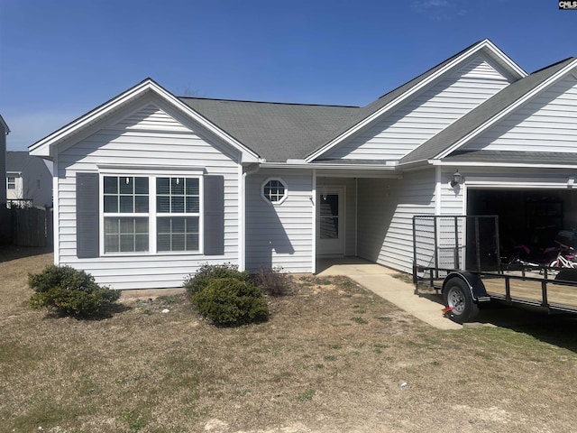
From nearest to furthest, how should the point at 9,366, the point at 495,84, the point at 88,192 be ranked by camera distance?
1. the point at 9,366
2. the point at 88,192
3. the point at 495,84

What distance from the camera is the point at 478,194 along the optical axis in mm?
14945

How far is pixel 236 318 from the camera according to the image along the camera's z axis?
289 inches

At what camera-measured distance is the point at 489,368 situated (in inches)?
217

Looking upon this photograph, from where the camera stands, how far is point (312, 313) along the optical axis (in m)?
8.14

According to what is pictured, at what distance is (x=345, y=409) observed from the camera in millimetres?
4430

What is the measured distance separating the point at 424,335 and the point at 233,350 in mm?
2933

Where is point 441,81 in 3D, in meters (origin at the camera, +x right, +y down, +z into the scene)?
(4.28, -3.78, 12.55)

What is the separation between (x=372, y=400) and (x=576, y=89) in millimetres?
10715

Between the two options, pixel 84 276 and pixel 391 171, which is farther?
pixel 391 171

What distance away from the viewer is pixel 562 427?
4066mm

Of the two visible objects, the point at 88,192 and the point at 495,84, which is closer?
the point at 88,192

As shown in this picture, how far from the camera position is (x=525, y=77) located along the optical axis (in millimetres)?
12781

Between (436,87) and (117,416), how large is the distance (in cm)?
1149

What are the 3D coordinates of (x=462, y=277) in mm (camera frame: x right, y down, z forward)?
(2907, 1019, 7504)

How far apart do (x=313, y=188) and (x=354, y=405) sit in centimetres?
776

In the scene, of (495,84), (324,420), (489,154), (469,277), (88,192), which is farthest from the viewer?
(495,84)

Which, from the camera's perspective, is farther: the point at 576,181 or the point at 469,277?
the point at 576,181

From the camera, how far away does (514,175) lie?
35.3ft

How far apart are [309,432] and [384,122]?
9795 mm

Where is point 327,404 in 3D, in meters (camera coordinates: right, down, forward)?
(0.40, 1.91, 4.54)

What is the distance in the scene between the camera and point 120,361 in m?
5.80

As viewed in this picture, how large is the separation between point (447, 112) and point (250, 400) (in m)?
10.6
